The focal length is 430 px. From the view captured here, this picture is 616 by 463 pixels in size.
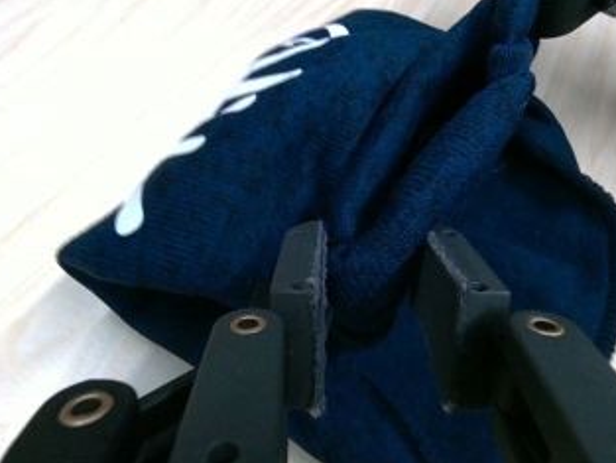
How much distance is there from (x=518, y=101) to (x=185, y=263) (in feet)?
0.339

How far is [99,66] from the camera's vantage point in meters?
0.231

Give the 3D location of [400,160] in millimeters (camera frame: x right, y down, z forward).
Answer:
(28, -22, 128)

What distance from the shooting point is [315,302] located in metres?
0.079

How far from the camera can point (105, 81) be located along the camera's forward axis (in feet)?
0.744

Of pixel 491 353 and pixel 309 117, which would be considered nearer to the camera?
pixel 491 353

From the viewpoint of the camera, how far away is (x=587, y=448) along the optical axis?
0.045 meters

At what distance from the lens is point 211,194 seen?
13.1cm

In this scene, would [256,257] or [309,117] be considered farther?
[309,117]

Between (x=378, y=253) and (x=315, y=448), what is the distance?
0.271 ft

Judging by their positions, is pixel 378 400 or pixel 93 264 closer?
pixel 93 264

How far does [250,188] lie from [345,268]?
46 mm

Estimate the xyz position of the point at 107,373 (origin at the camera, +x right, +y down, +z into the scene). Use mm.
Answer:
(-73, 52, 160)

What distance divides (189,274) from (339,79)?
7.8 centimetres

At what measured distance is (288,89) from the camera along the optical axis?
0.138 m

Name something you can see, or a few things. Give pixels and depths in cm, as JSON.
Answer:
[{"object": "beanie", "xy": [359, 142], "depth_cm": 12.6}]

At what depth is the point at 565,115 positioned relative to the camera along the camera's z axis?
0.255 metres

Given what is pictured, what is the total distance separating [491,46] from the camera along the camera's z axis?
0.451ft
